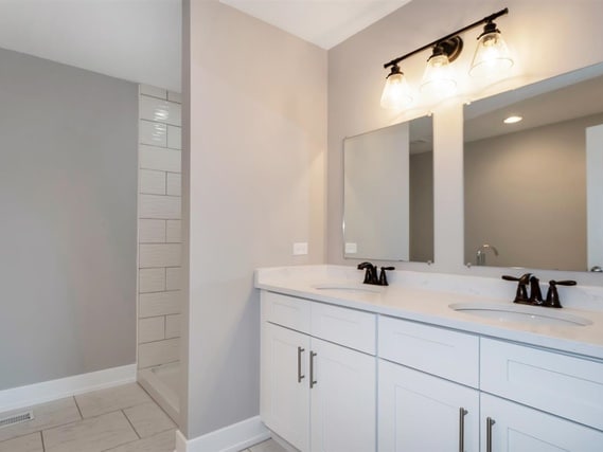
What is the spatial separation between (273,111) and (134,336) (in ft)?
7.22

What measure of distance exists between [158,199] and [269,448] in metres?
2.16

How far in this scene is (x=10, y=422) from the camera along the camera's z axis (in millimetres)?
2016

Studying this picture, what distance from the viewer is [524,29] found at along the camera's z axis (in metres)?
1.50

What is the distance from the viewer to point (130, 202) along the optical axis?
2.76m

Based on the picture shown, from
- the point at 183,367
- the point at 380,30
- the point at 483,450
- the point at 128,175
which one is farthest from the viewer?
the point at 128,175

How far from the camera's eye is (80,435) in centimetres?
191

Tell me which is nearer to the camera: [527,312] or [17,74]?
[527,312]

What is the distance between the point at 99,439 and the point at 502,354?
2.18 meters

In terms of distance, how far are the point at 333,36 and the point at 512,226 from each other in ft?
5.41

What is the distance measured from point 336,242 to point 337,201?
29cm

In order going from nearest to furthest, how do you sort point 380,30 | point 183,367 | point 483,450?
point 483,450
point 183,367
point 380,30

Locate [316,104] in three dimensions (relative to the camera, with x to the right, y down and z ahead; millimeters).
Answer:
(101, -868, 2337)

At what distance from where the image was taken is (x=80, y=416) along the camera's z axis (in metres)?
2.12

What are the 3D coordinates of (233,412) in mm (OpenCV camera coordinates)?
(-390, 1064, 1850)

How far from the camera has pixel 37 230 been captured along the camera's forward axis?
232 cm

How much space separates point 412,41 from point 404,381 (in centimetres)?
178

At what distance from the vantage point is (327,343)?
5.03 ft

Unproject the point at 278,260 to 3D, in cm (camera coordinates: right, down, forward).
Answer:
(-15, 22, 209)

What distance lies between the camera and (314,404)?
158 centimetres

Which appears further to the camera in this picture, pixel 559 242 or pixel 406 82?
pixel 406 82

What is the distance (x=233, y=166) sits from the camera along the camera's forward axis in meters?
1.89

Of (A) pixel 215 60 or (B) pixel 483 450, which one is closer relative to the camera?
(B) pixel 483 450
